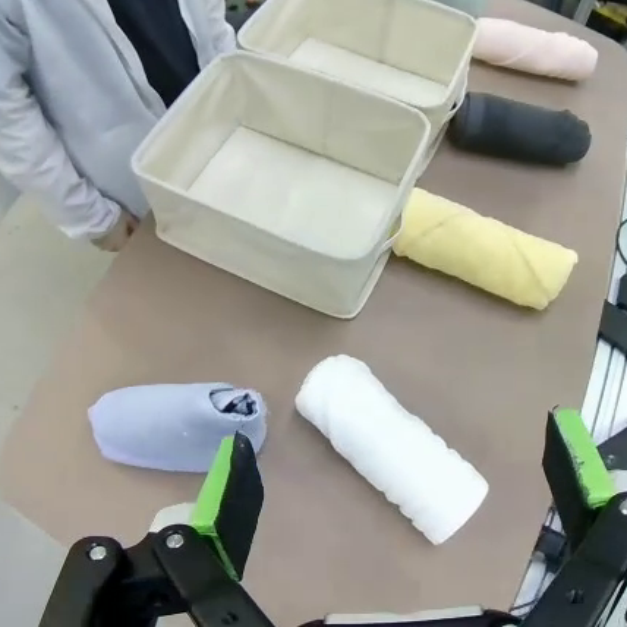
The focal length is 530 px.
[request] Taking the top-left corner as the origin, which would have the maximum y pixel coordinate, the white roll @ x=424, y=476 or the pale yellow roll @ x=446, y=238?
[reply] the white roll
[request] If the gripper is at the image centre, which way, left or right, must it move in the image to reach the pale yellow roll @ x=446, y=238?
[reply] right
